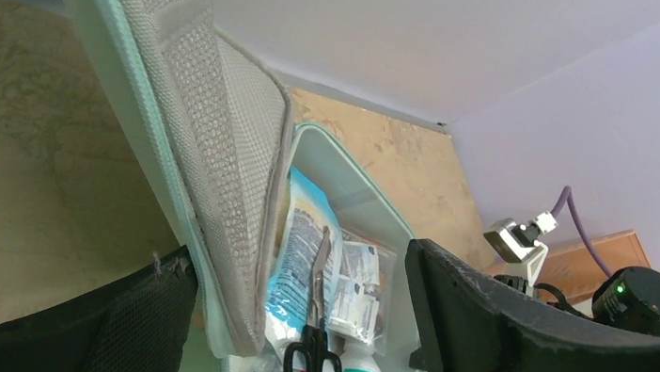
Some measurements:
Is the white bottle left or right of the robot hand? From what I can see, right.
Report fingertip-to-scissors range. 191 mm.
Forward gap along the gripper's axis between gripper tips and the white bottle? 35 mm or so.
